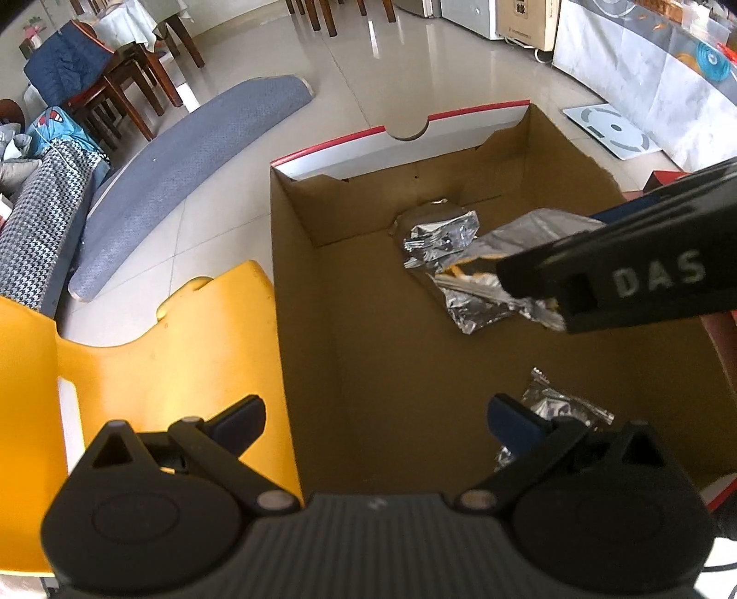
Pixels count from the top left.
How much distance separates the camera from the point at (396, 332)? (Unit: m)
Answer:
0.292 meters
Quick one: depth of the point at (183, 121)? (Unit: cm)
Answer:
100.7 centimeters
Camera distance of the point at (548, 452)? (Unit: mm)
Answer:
74 millimeters
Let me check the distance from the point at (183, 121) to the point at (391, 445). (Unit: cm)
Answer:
136.7 centimeters
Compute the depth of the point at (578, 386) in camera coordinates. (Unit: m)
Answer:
0.239 meters
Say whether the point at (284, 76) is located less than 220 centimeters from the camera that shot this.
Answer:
yep
